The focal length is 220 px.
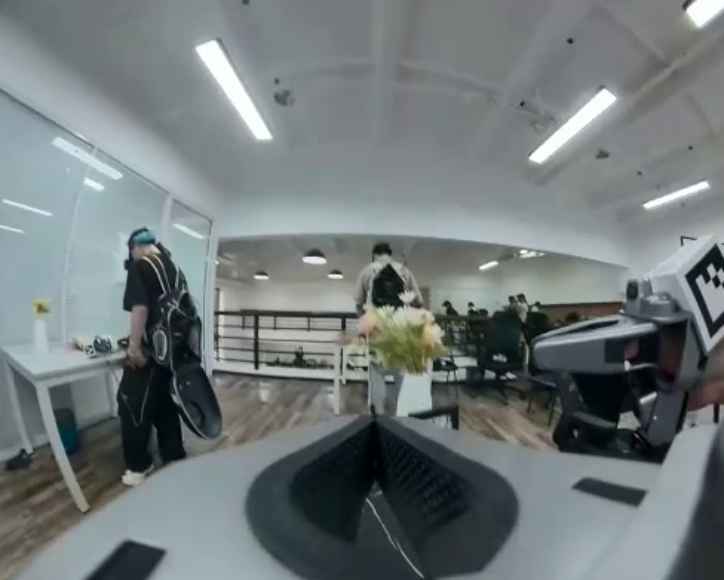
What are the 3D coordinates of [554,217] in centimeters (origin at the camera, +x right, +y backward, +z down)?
(339.8, -317.3, -136.4)

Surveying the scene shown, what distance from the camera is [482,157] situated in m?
3.204

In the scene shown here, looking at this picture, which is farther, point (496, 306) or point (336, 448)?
point (496, 306)

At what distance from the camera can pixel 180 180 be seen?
2298 millimetres

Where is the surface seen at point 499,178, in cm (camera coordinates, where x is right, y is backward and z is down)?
(226.0, -320.1, -189.7)

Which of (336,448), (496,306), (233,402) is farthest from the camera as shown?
(496,306)

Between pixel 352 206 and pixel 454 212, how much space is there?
155.2cm

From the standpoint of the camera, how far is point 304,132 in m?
2.960

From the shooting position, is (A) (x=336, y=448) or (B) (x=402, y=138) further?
(B) (x=402, y=138)

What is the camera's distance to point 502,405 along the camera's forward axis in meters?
2.191

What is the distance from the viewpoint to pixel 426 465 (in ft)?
0.204

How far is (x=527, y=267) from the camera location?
158.41 inches

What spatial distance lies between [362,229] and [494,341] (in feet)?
8.057

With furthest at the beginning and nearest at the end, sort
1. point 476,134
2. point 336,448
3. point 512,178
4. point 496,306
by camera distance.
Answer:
1. point 496,306
2. point 512,178
3. point 476,134
4. point 336,448

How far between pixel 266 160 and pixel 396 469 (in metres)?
4.176

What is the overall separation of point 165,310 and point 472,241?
3.617 meters

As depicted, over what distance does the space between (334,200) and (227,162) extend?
1.824 metres

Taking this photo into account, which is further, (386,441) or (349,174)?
(349,174)

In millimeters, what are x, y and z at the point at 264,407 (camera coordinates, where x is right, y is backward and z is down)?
(-1059, -2122, 1250)

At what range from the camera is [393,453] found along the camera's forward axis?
84mm

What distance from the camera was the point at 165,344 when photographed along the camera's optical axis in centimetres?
94.7

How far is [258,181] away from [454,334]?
4.073m

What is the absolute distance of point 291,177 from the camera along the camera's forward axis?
3.254 meters
